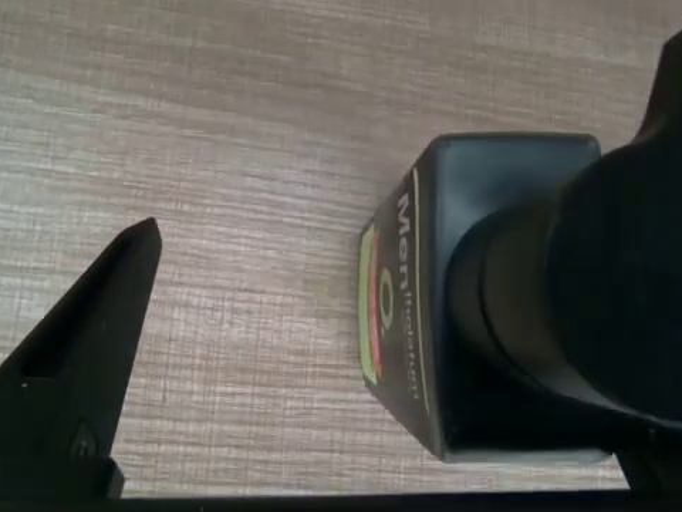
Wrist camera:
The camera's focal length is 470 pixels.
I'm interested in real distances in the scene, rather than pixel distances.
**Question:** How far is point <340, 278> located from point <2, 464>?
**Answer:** 6.0 inches

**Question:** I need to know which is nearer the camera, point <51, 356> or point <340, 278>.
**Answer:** Point <51, 356>

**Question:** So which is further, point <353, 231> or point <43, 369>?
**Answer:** Point <353, 231>

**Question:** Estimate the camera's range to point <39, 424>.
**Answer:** 2.6 inches

